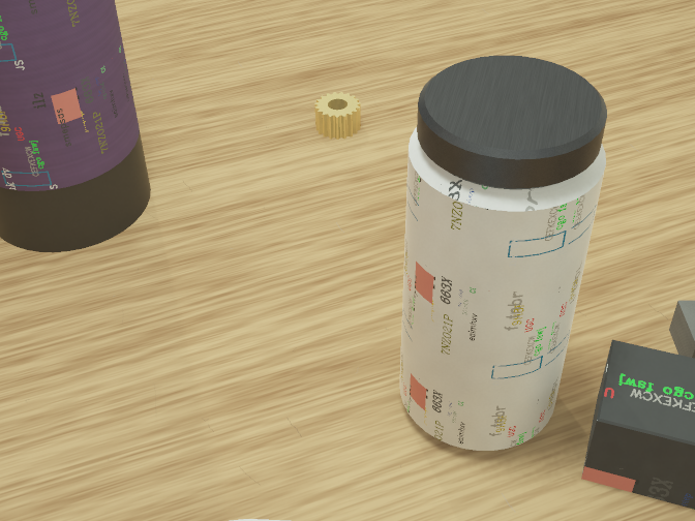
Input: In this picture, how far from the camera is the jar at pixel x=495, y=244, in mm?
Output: 306
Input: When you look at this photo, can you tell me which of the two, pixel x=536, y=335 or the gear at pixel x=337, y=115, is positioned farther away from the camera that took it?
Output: gear at pixel x=337, y=115
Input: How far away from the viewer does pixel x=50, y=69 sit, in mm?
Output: 414
